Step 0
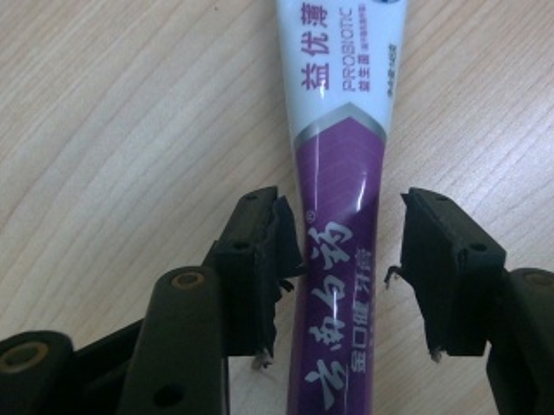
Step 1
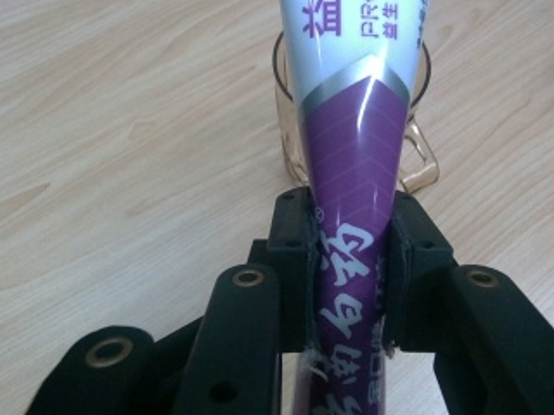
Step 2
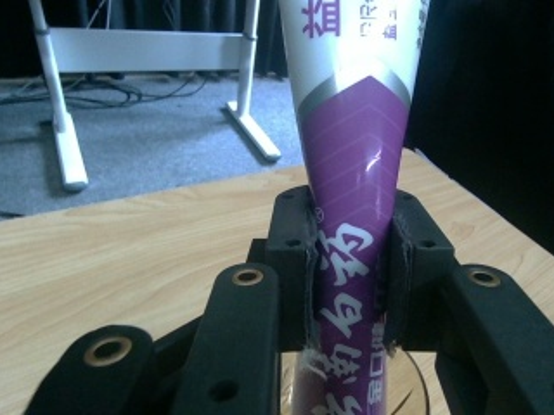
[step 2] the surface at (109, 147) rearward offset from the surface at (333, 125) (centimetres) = 147.6
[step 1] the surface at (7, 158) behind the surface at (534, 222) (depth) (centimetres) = 3.8
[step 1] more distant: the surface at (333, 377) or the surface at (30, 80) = surface at (30, 80)
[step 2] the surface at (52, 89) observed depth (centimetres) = 141.4
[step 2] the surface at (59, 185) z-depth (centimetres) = 133.9
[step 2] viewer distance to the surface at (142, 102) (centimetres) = 188.4
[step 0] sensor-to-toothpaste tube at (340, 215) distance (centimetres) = 10.5
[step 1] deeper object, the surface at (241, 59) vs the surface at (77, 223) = surface at (241, 59)
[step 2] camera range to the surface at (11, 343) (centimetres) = 27.6
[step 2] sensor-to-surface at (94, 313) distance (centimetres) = 30.1
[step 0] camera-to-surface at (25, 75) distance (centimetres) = 14.2
